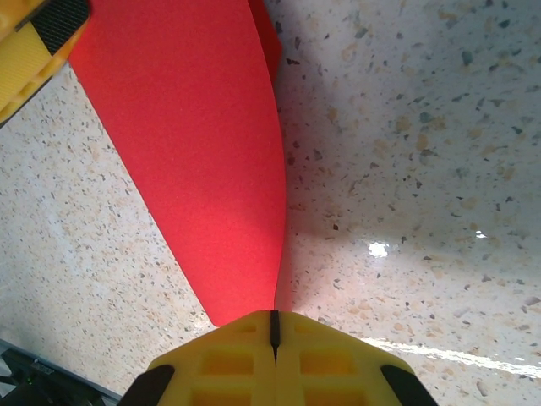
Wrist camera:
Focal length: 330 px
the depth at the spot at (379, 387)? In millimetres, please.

55 millimetres from the camera.

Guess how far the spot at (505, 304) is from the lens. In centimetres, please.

9.6 centimetres.

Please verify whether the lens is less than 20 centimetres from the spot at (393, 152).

Yes.

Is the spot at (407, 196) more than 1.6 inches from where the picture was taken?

Yes.

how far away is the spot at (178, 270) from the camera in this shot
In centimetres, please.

Somewhere near 16.9 centimetres.

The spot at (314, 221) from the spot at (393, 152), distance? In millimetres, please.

Estimated: 36 millimetres.

